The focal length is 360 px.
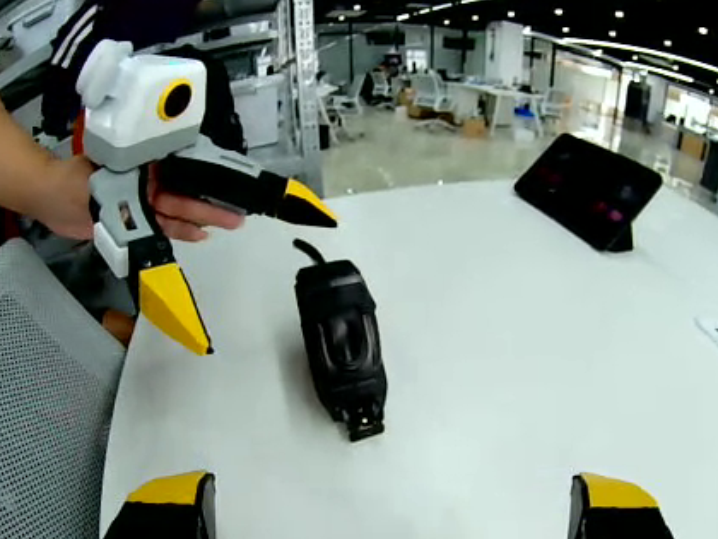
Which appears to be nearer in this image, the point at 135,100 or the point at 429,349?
the point at 135,100

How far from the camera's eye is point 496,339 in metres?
0.281

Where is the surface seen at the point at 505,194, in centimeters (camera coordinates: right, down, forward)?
(24.3, -13.0, 56.5)

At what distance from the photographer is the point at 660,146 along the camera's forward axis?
3.642m

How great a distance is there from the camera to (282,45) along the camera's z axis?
125.4 cm

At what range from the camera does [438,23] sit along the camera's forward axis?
4.785 metres

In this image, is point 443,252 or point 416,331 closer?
point 416,331

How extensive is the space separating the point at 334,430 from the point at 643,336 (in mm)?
294

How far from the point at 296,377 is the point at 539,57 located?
6208 mm

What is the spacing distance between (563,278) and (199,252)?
449 mm

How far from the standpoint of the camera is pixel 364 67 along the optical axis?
16.810 ft

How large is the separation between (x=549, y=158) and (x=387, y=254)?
358 mm

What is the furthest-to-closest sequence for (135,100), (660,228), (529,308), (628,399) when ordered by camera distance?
(660,228) > (529,308) > (628,399) > (135,100)

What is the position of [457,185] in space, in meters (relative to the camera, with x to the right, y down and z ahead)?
(0.167, -0.147, 0.598)

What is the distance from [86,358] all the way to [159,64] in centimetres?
25.0

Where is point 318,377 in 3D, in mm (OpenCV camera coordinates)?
(-26, 69, 224)

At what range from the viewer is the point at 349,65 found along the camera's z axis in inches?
200.88

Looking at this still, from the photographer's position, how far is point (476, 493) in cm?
17.3

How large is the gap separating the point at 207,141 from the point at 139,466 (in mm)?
241

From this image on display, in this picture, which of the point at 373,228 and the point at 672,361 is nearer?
the point at 672,361

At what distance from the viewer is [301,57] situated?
2.641 feet

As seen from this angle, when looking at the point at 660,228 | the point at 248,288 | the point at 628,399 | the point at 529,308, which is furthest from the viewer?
the point at 660,228

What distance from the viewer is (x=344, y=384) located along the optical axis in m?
0.211
